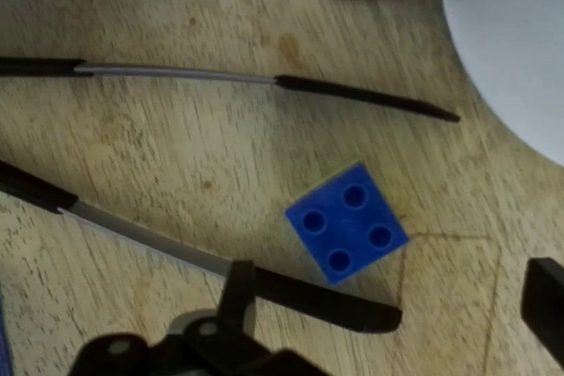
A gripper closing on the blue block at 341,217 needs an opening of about 30 millimeters.
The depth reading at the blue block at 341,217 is 168 millimeters.
